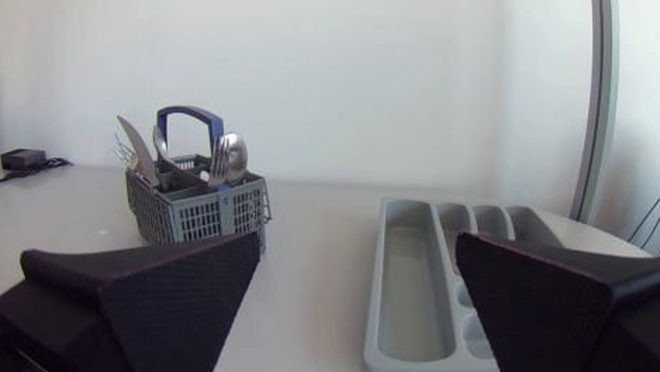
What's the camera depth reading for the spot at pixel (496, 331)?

around 0.075 m

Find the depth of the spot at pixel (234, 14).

around 0.708 m

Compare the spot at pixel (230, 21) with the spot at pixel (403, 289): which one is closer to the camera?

the spot at pixel (403, 289)

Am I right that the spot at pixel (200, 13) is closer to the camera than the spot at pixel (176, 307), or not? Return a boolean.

false

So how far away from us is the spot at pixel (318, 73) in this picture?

around 0.746 m

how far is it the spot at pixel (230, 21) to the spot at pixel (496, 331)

around 0.844 m

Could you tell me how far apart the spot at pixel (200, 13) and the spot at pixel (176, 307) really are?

around 0.863 m

